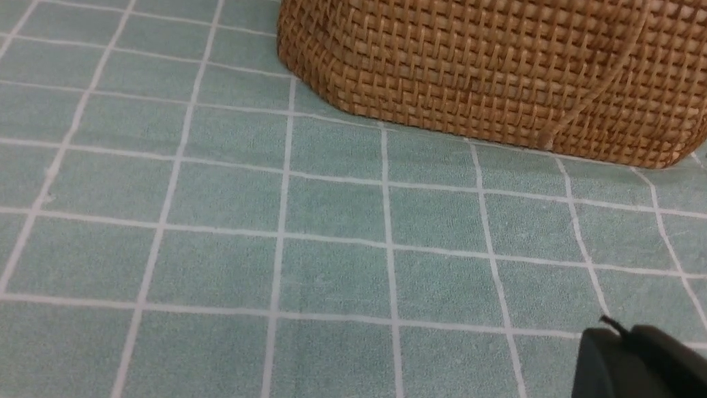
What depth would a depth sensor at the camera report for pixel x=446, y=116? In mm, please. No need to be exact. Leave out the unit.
335

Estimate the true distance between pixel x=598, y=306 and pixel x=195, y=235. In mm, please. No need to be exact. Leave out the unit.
189

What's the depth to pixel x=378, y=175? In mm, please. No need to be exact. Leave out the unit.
324

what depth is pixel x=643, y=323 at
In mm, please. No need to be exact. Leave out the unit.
284

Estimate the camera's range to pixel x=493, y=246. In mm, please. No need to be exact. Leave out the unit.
302

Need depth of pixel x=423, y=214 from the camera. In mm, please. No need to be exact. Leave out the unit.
310

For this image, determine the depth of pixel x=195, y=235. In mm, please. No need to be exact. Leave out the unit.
273

